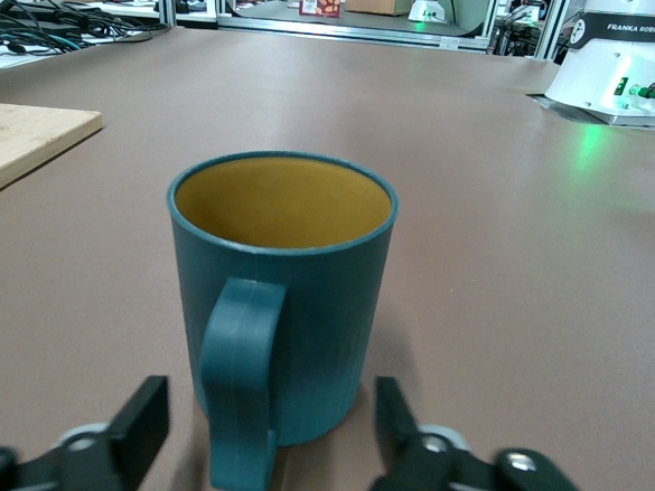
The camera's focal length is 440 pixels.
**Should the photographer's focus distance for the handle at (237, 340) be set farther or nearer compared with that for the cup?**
Nearer.

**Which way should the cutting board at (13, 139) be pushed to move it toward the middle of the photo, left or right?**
Right.

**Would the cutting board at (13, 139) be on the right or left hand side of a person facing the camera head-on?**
Right.

